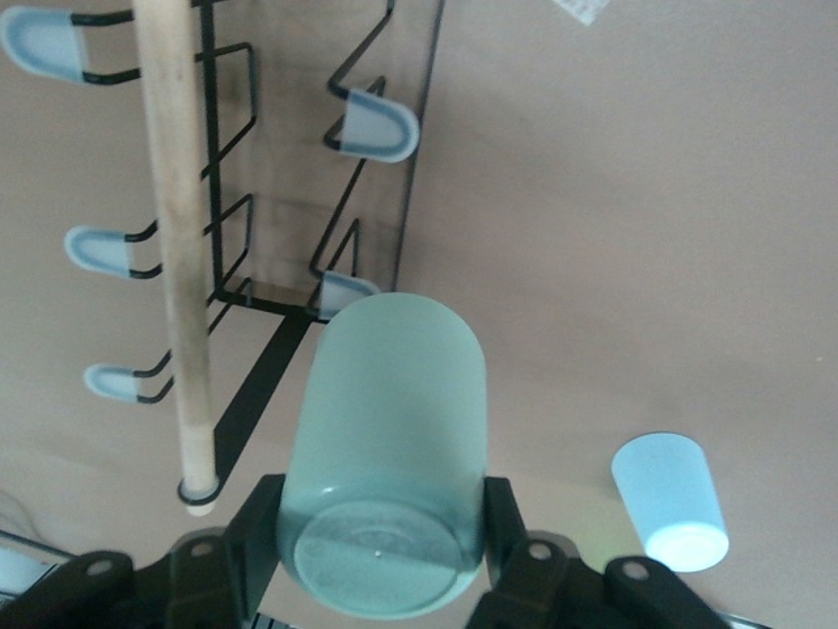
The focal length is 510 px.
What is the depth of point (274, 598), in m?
0.615
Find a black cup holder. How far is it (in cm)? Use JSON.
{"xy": [269, 381], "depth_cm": 30.6}
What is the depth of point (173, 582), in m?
0.103
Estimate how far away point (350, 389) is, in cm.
14.8
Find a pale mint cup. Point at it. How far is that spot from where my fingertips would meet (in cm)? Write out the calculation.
Where the fingertips would meet: pixel (388, 501), depth: about 16.4 cm
Pale mint cup: pixel (392, 418), depth: about 13.5 cm
Ahead = object depth - fingertip depth = 13.5 - 16.4 = -2.9 cm
Right of the fingertips: about 0.3 cm
Down from the fingertips: about -3.3 cm
Distance = sqrt(ahead^2 + right^2 + down^2) = sqrt((-2.9)^2 + 0.3^2 + (-3.3)^2) = 4.4 cm
